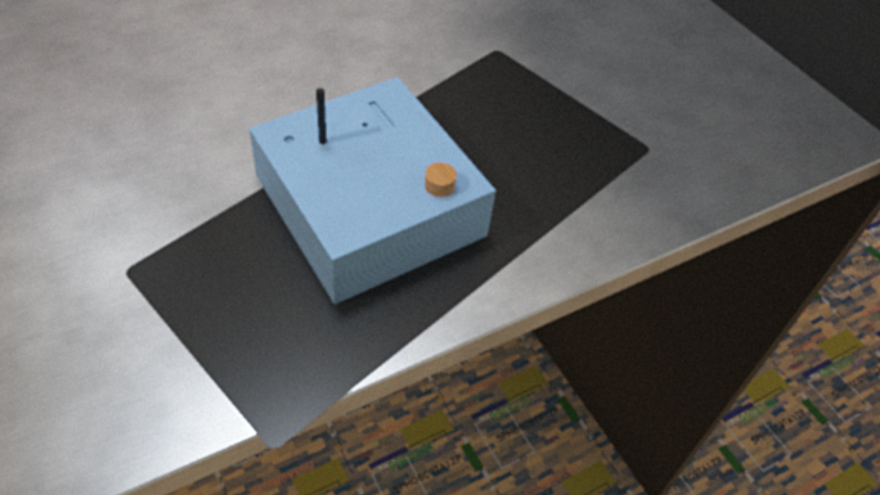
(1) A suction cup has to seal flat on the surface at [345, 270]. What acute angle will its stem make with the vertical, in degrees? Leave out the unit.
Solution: 90
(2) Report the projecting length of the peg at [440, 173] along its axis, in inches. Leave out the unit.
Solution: 0.6
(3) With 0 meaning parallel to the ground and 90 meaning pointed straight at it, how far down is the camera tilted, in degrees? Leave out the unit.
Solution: 52
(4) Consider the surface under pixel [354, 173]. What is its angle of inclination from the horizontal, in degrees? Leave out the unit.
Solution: 0
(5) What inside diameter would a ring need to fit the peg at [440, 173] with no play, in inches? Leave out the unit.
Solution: 1.0
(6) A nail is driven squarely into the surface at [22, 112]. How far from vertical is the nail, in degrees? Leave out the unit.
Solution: 0
